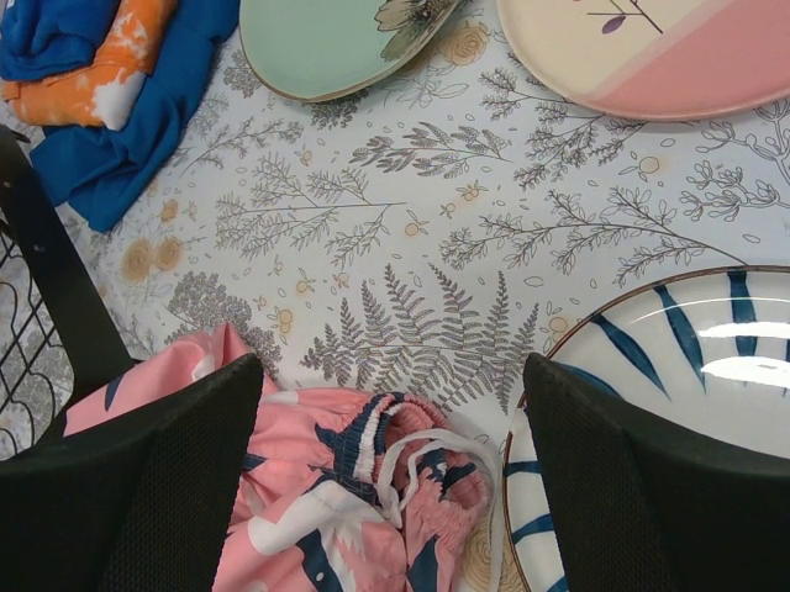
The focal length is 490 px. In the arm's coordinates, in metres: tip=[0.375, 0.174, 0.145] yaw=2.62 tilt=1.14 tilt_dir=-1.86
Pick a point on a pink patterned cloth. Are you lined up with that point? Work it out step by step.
Pink patterned cloth: at (314, 527)
Going straight down, the gripper lands at: (503, 381)
Gap right in the picture ≈ -0.070 m
Gap up in the picture ≈ -0.067 m
Picture right, in the arm's axes = (cos(yaw), sin(yaw)) = (cos(2.62), sin(2.62)) = (-0.867, 0.498)
Picture up, in the arm's axes = (-sin(yaw), cos(yaw)) = (-0.498, -0.867)
Move = gap right · picture right + gap up · picture up = -0.070 · (-0.867, 0.498) + (-0.067) · (-0.498, -0.867) = (0.094, 0.023) m
Target = tip + move = (0.375, 0.174) + (0.094, 0.023) = (0.469, 0.197) m
Length of the move = √(0.094² + 0.023²) = 0.097 m
Lined up (within 0.02 m)? 0.097 ≥ 0.02, so no
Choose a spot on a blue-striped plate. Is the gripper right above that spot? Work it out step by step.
Blue-striped plate: at (693, 345)
Going straight down, the gripper lands at: (503, 381)
Gap right in the picture ≈ 0.089 m
Gap up in the picture ≈ 0.013 m
Picture right, in the arm's axes = (cos(yaw), sin(yaw)) = (cos(2.62), sin(2.62)) = (-0.867, 0.498)
Picture up, in the arm's axes = (-sin(yaw), cos(yaw)) = (-0.498, -0.867)
Move = gap right · picture right + gap up · picture up = 0.089 · (-0.867, 0.498) + 0.013 · (-0.498, -0.867) = (-0.084, 0.033) m
Target = tip + move = (0.375, 0.174) + (-0.084, 0.033) = (0.291, 0.207) m
Length of the move = √((-0.084)² + 0.033²) = 0.090 m
Lined up (within 0.02 m)? 0.090 ≥ 0.02, so no
